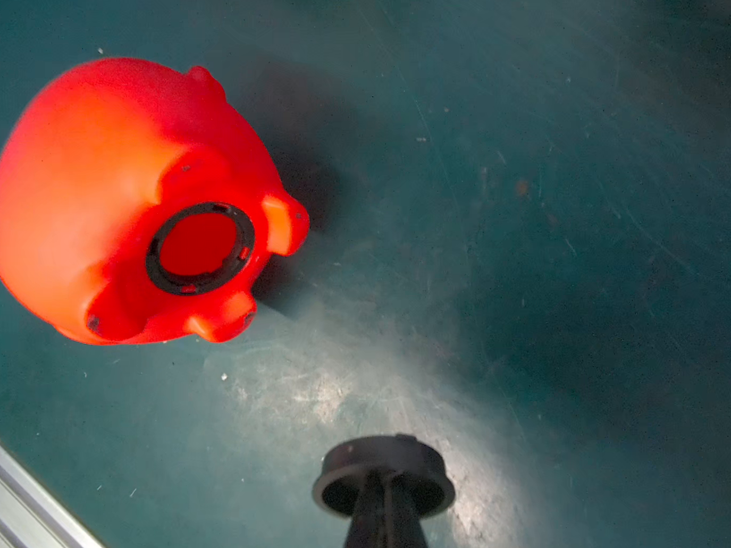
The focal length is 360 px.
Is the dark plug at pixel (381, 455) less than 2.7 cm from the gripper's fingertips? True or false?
true
